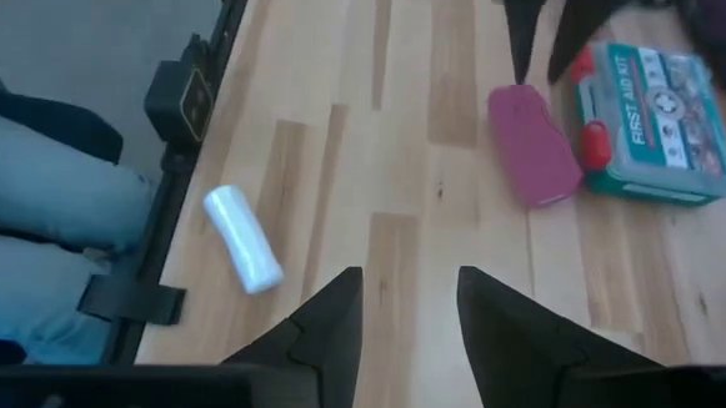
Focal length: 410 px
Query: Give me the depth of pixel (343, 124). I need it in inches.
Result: 13.9 inches or so.
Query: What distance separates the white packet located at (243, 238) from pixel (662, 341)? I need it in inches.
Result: About 12.8 inches, straight-line.
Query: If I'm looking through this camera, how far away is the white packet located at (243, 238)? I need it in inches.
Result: 10.9 inches from the camera.
